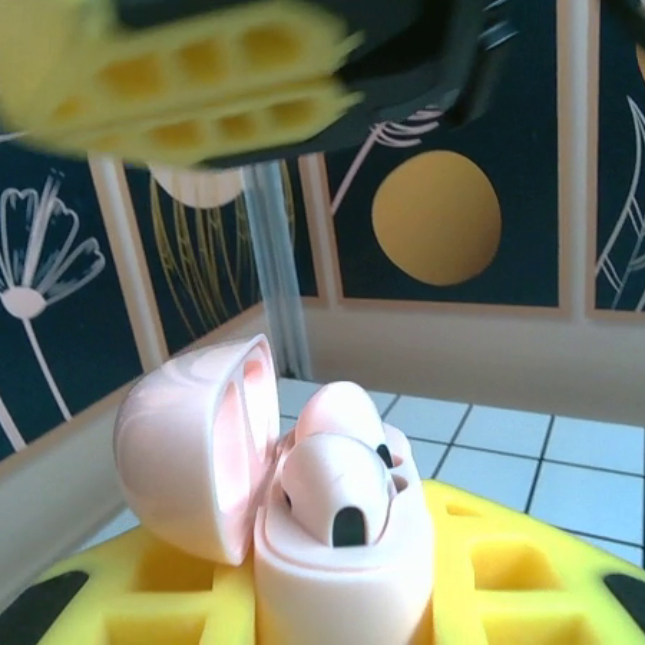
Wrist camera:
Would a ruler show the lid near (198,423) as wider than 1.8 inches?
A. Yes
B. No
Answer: B
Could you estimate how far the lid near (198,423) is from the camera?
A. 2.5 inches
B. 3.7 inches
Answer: A
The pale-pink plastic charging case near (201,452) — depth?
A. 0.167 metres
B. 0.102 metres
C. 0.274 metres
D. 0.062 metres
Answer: D
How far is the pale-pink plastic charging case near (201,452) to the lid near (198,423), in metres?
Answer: 0.003 metres
